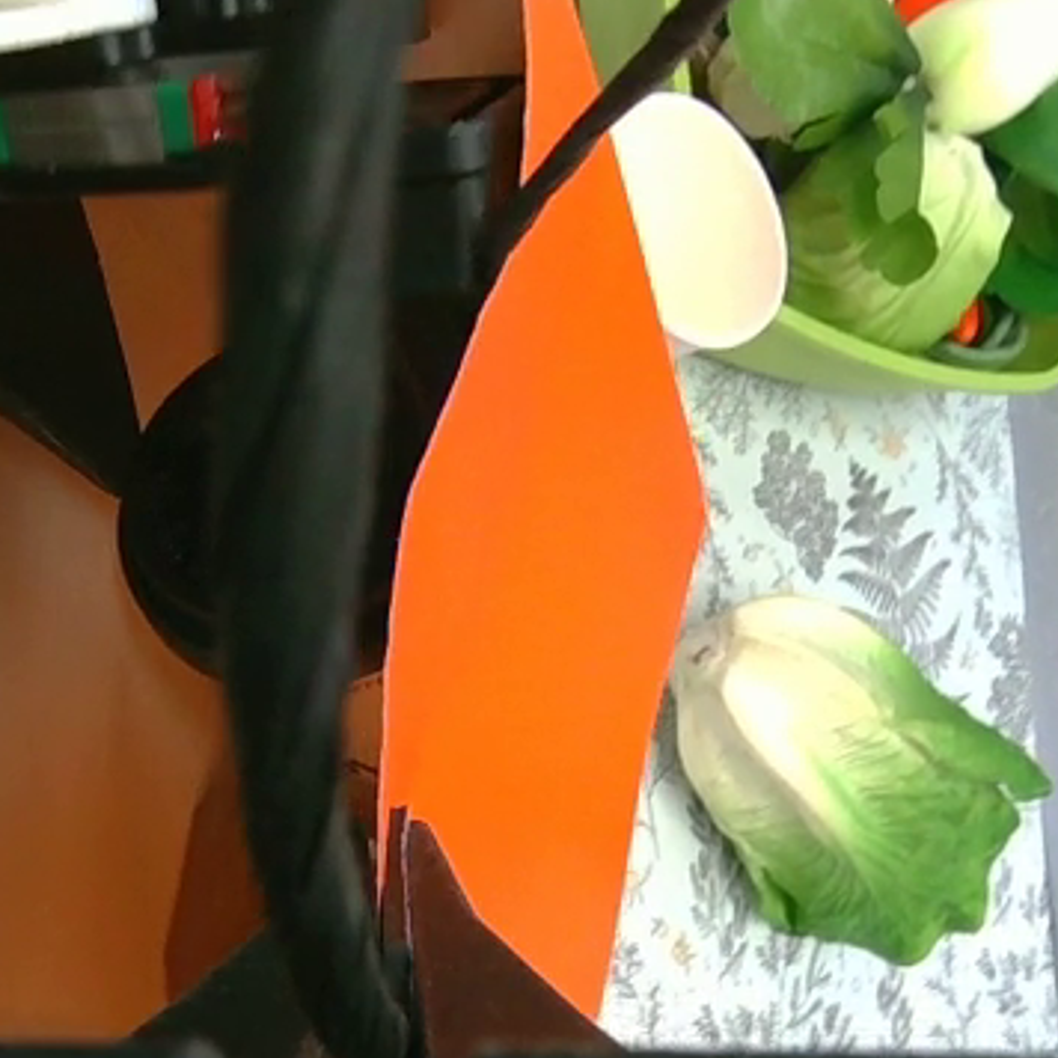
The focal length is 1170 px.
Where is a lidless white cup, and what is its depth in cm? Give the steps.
Pixel: (702, 197)
Edge pixels: (674, 94), (741, 344)
Span in pixels = √((741 - 674)² + (344 - 94)²) = 259 px
Actual span ≈ 8.8 cm
Distance from the camera = focal length × actual span / span in pixels = 1170 × 8.8 / 259 = 39.8 cm
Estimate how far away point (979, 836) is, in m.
0.48
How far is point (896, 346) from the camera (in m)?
0.50
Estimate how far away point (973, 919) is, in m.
0.50
